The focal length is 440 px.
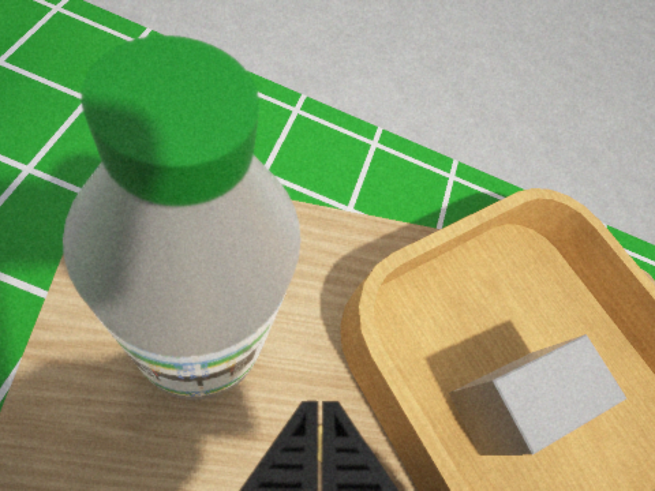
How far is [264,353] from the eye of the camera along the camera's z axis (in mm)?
232

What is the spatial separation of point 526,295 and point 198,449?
21.0cm

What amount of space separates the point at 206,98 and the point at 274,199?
1.52 inches

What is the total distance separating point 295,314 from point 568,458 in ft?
0.546

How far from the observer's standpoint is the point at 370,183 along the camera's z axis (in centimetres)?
29.6

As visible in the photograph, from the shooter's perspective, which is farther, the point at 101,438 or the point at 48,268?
the point at 48,268

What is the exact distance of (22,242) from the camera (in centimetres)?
22.8

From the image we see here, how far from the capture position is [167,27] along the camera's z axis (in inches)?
56.58

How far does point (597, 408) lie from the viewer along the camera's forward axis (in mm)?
209

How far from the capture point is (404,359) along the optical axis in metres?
0.245

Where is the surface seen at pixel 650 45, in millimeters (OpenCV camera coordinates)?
(1464, -908, 2047)

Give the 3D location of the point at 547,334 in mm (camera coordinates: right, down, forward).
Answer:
(134, 54, 273)

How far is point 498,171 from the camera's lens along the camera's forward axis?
1.496 m

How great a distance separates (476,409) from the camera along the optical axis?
0.222 metres

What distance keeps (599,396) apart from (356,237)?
148 millimetres
